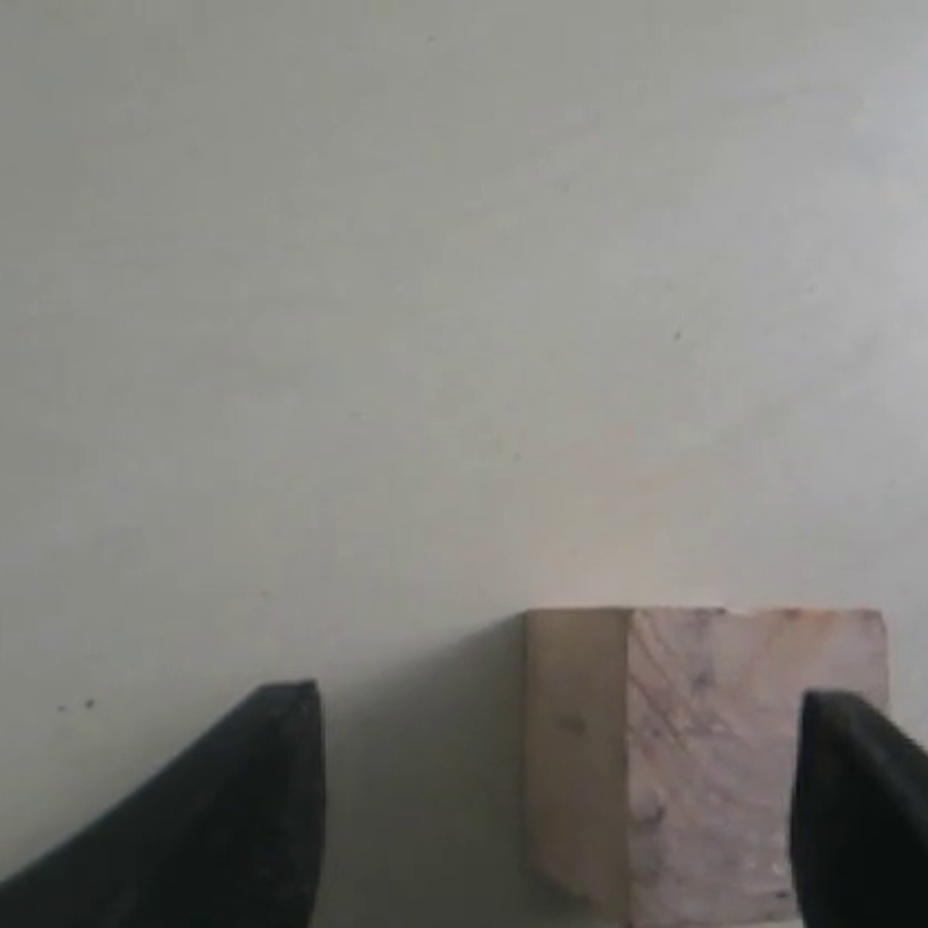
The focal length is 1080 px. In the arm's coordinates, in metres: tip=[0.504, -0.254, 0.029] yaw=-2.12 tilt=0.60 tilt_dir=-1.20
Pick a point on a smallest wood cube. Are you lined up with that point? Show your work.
Smallest wood cube: pixel (660, 709)
Going straight down, the gripper lands at: (444, 718)
Error right in the picture ≈ 0.017 m
Error up in the picture ≈ 0.005 m
Picture right, in the arm's axes = (cos(yaw), sin(yaw)) = (cos(-2.12), sin(-2.12)) = (-0.522, -0.853)
Picture up, in the arm's axes = (-sin(yaw), cos(yaw)) = (0.853, -0.522)
Move = error right × picture right + error up × picture up = 0.017 × (-0.522, -0.853) + 0.005 × (0.853, -0.522) = (-0.005, -0.017) m
New position = tip + move = (0.504, -0.254) + (-0.005, -0.017) = (0.499, -0.271) m
Length of the move = √((-0.005)² + (-0.017)²) = 0.018 m
Lined up (within 0.02 m)? 0.018 < 0.02, so yes
